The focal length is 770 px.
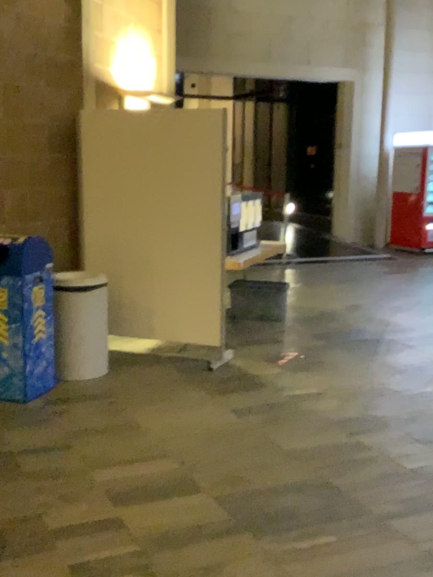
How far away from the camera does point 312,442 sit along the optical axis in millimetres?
4238

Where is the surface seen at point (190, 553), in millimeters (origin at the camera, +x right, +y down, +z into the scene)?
(-104, 1049, 3031)

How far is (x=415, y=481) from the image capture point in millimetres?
3743

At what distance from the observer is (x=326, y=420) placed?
15.0 feet

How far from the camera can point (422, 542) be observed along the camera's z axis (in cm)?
315

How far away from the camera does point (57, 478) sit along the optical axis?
3.73m

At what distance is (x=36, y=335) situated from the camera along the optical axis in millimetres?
4895

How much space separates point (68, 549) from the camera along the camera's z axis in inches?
120

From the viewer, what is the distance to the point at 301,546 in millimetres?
3108

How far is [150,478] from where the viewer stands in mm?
3747
